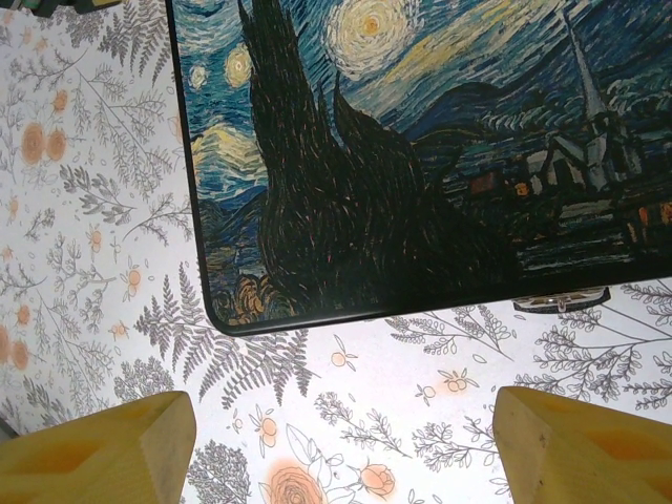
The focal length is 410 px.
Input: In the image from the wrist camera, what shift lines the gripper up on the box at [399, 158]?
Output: right by 0.017 m; up by 0.045 m
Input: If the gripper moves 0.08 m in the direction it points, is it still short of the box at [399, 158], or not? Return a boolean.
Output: false
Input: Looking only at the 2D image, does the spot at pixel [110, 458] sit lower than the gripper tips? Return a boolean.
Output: true
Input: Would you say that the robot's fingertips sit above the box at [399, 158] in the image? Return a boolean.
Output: false
